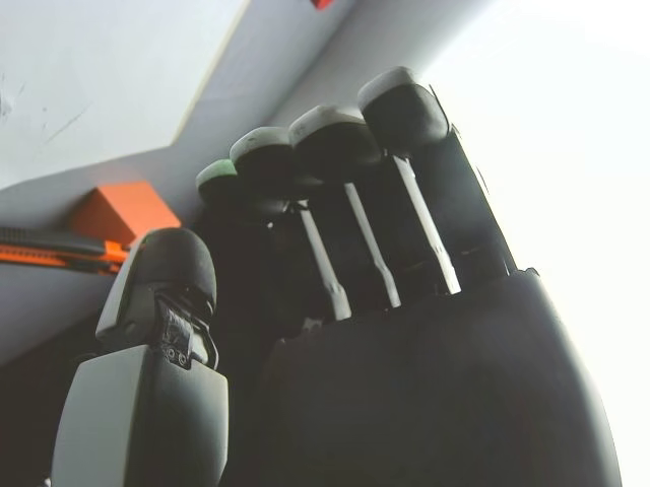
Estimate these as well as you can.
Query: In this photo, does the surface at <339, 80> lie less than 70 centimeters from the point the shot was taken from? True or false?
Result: true
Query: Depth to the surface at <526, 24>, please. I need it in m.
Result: Approximately 0.307 meters.
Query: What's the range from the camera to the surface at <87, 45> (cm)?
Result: Looks like 17.6 centimeters.
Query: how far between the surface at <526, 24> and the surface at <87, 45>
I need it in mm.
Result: Somewhere around 350 millimeters.
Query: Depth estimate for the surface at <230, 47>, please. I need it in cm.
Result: Roughly 26.5 centimeters from the viewpoint.
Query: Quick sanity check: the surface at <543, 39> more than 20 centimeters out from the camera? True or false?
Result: true
